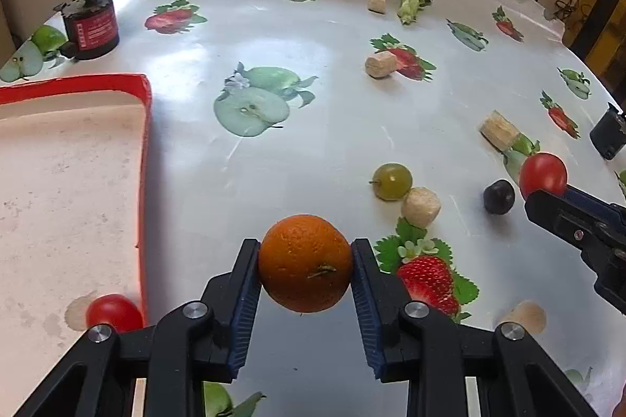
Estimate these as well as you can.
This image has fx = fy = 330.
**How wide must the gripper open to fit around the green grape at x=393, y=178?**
1 in

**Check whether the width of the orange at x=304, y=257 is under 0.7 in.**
No

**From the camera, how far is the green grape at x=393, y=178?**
8 in

